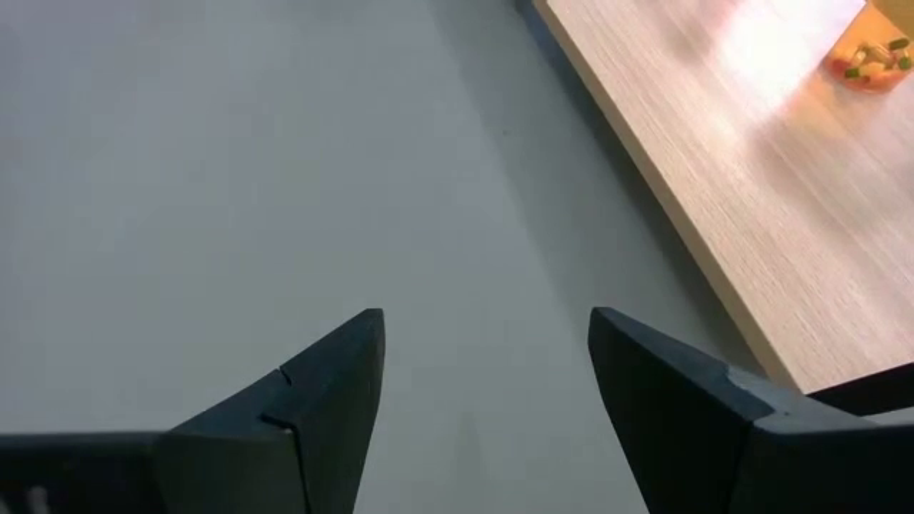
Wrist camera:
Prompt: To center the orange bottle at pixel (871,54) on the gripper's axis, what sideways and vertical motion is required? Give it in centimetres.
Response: 20.9cm right, then 7.0cm up

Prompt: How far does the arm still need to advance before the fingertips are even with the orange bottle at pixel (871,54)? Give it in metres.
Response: 0.169m

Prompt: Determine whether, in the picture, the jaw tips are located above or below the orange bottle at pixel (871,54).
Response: below

